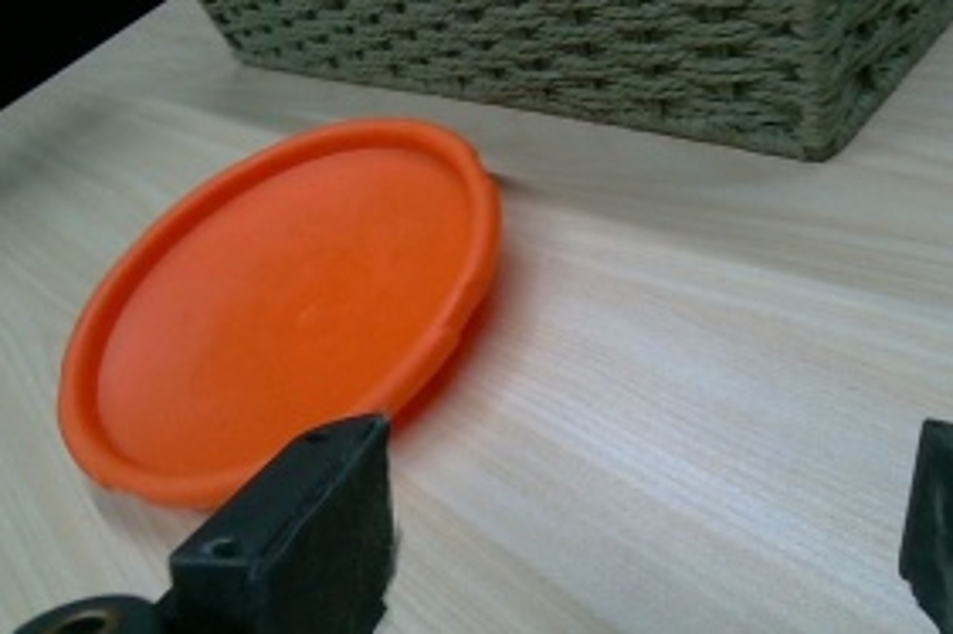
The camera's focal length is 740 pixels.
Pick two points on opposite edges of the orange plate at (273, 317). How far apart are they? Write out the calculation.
Real size ~ 14.3 cm
Opposite edges: (62, 420), (495, 195)
Apparent size = sqrt((495 - 62)**2 + (420 - 195)**2) = 488 px
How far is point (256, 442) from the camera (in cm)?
20.7
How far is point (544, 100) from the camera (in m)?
0.274
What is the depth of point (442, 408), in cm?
20.0
